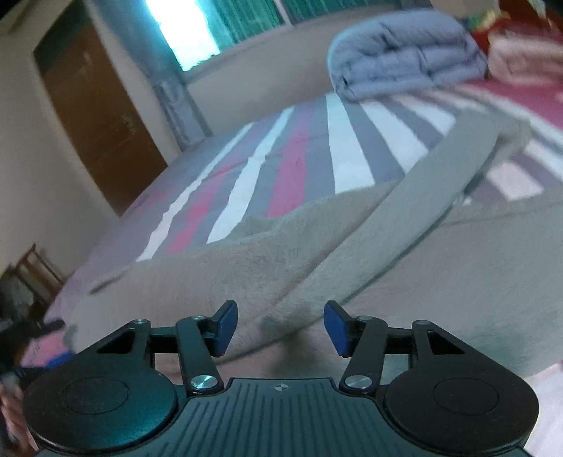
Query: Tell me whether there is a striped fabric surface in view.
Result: Yes, a surface with coloured stripes is in view.
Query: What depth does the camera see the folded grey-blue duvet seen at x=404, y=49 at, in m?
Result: 0.549 m.
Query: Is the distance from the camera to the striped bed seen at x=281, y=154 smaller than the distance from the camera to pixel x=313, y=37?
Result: Yes.
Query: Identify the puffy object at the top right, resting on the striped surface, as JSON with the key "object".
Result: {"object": "folded grey-blue duvet"}
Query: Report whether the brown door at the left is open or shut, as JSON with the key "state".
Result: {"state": "shut"}
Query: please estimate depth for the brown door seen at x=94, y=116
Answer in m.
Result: 1.369 m.
